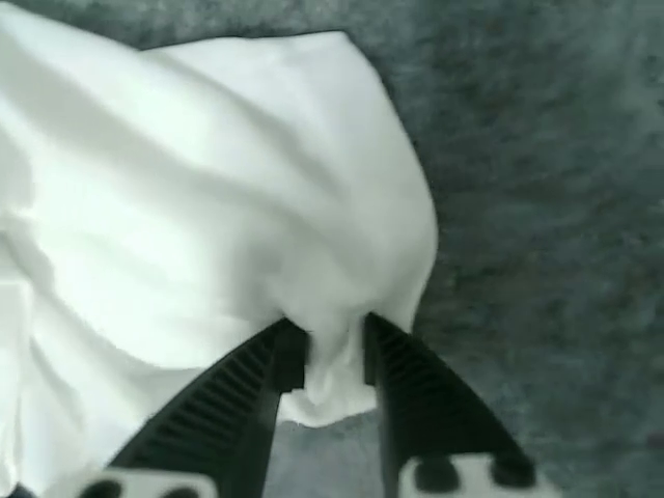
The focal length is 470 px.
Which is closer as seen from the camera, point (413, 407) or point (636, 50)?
point (636, 50)

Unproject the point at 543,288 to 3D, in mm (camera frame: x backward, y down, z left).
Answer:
(-97, 8, -44)

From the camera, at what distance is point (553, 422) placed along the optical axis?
0.336 feet

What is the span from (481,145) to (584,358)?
49 millimetres

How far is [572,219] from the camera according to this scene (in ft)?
0.305

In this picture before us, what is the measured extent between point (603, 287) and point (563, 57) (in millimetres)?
46

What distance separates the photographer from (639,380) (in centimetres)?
9.8

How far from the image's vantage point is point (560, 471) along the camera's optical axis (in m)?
0.104

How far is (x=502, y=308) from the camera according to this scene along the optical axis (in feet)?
0.325

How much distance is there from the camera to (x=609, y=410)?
0.327 ft

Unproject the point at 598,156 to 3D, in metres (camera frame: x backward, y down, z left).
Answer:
(-0.090, -0.018, -0.051)

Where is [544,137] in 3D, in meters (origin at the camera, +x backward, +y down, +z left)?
(-0.091, -0.022, -0.041)

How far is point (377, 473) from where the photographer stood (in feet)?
0.367

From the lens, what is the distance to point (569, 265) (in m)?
0.095

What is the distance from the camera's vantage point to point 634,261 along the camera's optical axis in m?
0.093

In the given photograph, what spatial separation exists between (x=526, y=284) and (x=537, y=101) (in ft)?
0.119

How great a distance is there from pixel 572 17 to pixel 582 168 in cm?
2.8
